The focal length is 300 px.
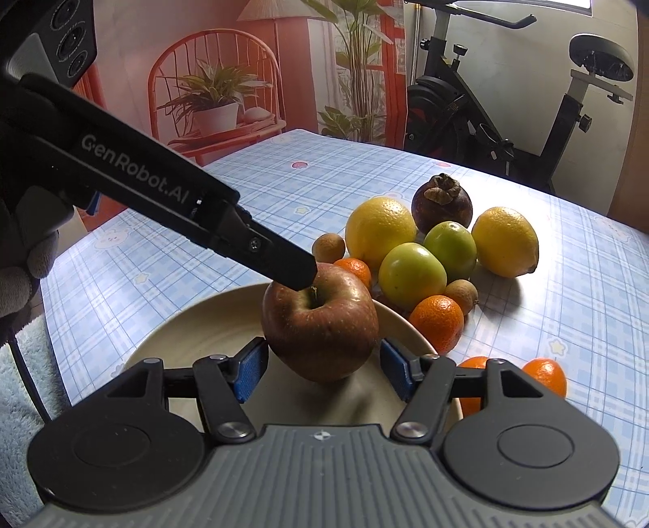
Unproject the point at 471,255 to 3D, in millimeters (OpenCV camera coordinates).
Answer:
(113, -10, 209)

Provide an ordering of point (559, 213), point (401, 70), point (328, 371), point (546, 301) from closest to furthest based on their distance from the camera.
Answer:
point (328, 371) < point (546, 301) < point (559, 213) < point (401, 70)

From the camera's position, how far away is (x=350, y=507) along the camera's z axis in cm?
3.7

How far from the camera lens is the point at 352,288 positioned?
13.5 centimetres

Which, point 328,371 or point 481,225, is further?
point 481,225

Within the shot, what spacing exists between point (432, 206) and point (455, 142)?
98.0 cm

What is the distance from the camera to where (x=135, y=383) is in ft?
0.23

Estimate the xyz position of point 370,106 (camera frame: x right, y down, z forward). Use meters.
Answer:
(0.178, -0.595, 0.995)

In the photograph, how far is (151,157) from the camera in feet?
0.22

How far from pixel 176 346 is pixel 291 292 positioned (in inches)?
4.19

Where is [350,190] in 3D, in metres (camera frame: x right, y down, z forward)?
(0.036, -0.097, 0.371)

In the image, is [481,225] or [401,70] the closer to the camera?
[481,225]

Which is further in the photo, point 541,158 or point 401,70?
point 401,70

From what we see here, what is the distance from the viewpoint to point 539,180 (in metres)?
0.76

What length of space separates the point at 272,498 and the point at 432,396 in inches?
1.94

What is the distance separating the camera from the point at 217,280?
260 mm

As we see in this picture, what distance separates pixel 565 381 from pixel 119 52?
1.05 metres

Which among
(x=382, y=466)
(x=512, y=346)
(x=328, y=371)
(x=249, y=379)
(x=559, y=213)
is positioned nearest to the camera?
(x=382, y=466)

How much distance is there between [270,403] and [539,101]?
4.514ft

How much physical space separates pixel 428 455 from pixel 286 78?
39.79 inches

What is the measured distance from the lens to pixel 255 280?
25.3 centimetres

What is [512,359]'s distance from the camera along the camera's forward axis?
168 millimetres

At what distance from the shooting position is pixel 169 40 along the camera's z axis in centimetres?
58.9
